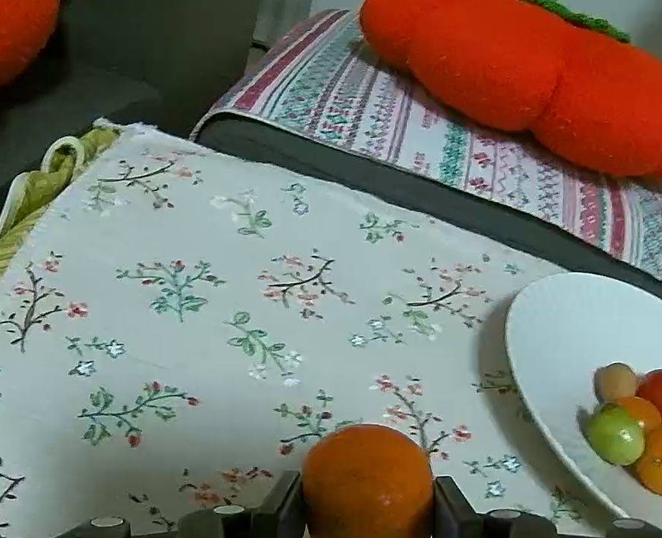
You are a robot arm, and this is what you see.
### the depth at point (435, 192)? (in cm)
~41.2 cm

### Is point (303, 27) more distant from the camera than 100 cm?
No

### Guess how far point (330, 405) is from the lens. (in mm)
~262 mm

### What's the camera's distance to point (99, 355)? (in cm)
~24.5 cm

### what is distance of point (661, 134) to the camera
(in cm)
~39.4 cm

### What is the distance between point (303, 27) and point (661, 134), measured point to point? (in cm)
~44.1 cm

